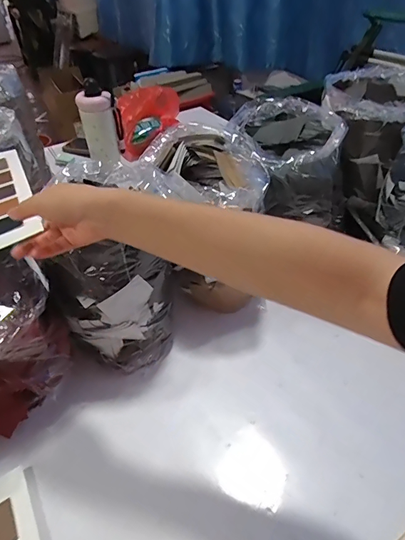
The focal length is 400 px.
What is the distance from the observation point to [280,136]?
0.725m

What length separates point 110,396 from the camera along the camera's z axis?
0.549 meters

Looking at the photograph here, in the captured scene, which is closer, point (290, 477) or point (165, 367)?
point (290, 477)

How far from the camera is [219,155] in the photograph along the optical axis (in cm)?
61.4

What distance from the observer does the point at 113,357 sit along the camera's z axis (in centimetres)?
57.4

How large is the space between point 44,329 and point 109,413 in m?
0.141

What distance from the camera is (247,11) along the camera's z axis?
2.366m

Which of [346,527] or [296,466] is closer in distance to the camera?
[346,527]

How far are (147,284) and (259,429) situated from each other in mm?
236

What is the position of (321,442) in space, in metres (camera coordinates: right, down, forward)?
(0.148, 0.216, 0.496)

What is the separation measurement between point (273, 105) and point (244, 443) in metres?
0.596

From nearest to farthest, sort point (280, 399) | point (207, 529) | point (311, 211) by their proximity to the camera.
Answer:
point (207, 529)
point (280, 399)
point (311, 211)

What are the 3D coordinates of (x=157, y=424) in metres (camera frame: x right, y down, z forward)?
(-0.058, 0.200, 0.514)

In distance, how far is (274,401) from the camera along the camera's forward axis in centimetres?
53.6

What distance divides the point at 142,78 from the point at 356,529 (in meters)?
2.281

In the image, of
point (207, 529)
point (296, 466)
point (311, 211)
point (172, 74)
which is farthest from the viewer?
point (172, 74)

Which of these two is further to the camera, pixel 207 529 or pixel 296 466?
pixel 296 466

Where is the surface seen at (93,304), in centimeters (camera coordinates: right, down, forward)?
(-14.1, 4.5, 51.2)

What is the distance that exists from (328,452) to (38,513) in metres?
0.343

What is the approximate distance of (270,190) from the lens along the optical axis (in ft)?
2.138

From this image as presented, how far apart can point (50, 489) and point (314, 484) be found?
1.005 feet

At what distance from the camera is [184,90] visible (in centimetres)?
224.1

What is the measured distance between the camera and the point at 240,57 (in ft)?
8.349
